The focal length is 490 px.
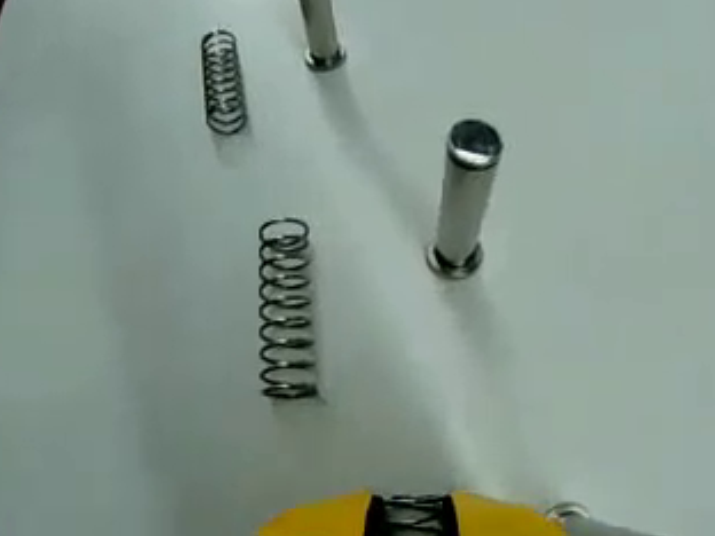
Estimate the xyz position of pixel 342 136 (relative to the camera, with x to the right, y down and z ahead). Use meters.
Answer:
(-0.006, -0.047, 0.171)

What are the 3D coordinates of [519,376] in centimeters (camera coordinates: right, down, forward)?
(4.6, 3.2, 13.2)

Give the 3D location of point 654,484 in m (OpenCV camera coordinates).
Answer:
(0.086, 0.065, 0.113)

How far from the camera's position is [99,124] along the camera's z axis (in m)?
0.19

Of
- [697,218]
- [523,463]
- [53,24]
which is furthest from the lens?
[53,24]

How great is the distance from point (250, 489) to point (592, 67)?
0.20m

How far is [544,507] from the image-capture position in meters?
0.12

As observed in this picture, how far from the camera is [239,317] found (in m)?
0.15

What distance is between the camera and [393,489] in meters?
0.12

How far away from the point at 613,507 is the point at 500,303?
7.1cm

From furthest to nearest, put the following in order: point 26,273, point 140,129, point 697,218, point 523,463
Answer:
point 140,129
point 26,273
point 697,218
point 523,463

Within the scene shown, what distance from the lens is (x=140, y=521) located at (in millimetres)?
125

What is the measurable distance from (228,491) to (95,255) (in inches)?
3.87

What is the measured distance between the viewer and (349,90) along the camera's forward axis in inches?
7.07

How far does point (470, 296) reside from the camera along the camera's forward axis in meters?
0.14

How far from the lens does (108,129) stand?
7.40 inches

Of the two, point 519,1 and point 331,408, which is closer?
point 331,408

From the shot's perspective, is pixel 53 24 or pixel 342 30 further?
pixel 53 24

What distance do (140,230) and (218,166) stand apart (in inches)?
1.47

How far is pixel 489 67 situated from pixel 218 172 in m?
0.11

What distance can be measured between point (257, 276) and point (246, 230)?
0.058 feet

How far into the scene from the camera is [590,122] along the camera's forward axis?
164mm

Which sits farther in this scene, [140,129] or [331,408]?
[140,129]
